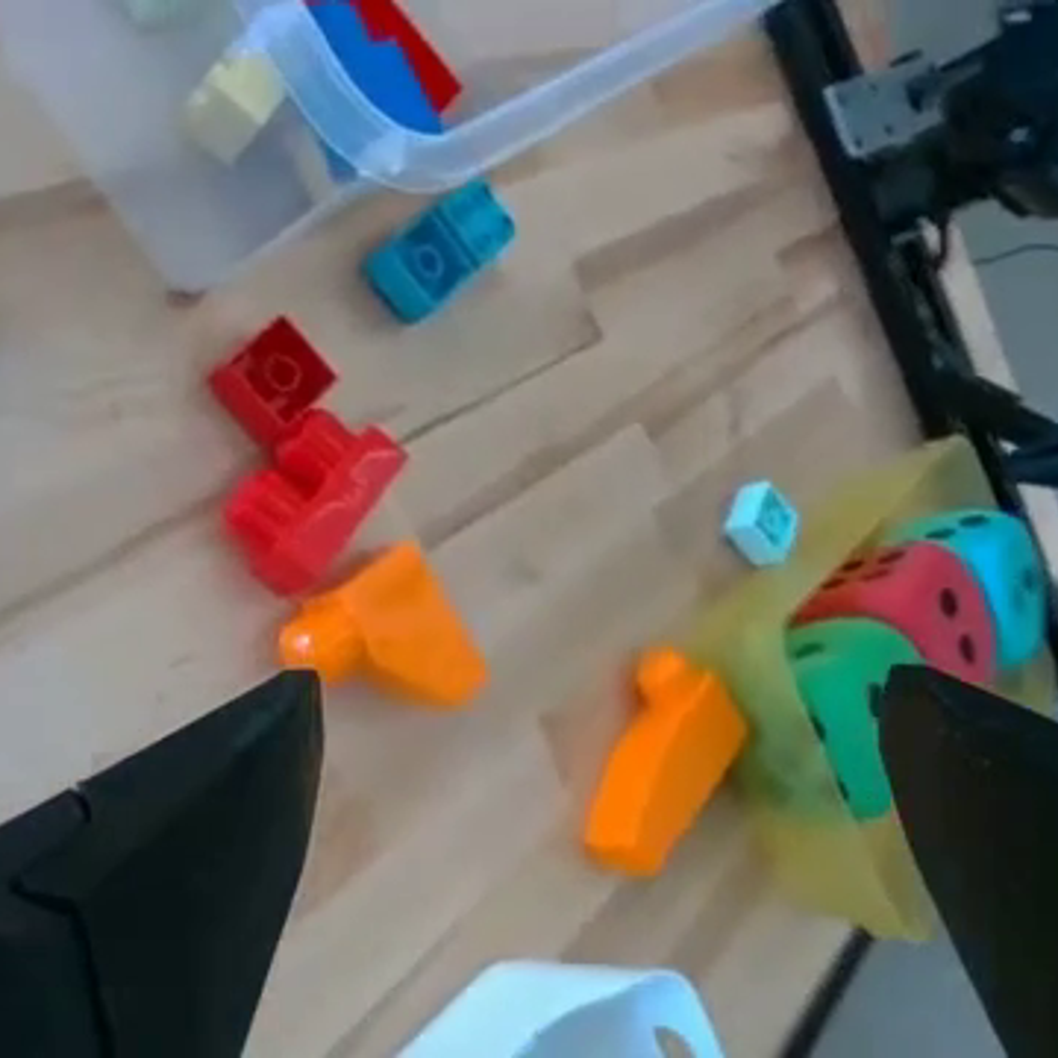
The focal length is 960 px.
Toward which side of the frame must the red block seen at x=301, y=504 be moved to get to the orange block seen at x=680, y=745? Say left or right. Right.
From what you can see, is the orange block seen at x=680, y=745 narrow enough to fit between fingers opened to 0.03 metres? No.
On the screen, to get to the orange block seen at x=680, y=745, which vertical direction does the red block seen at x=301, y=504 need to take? Down.
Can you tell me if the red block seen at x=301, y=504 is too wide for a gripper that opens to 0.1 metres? No.
